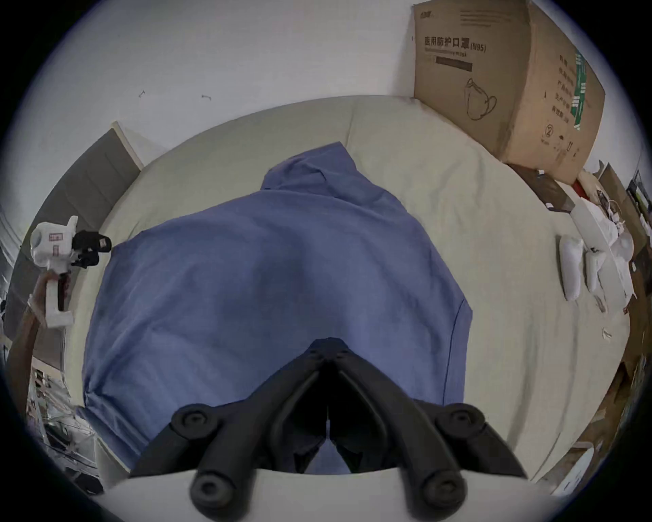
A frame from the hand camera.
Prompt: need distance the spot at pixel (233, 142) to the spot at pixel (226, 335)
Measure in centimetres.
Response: about 53.0 centimetres

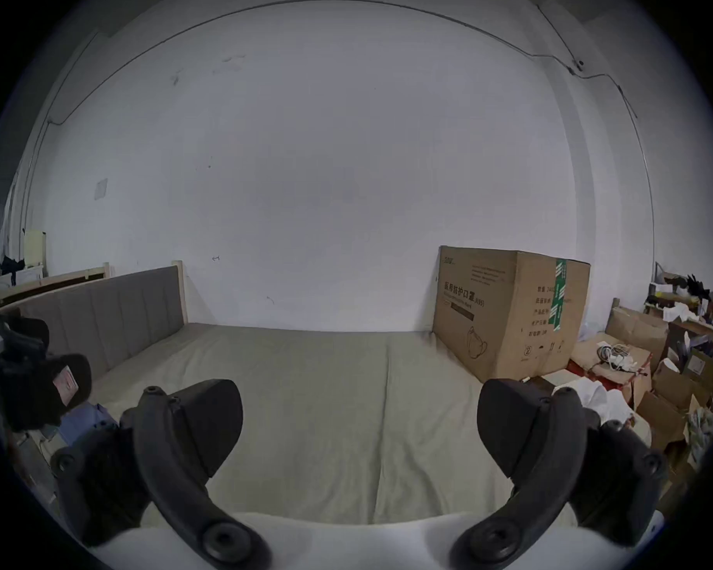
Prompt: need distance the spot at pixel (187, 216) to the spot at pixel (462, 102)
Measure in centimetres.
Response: about 182.4 centimetres

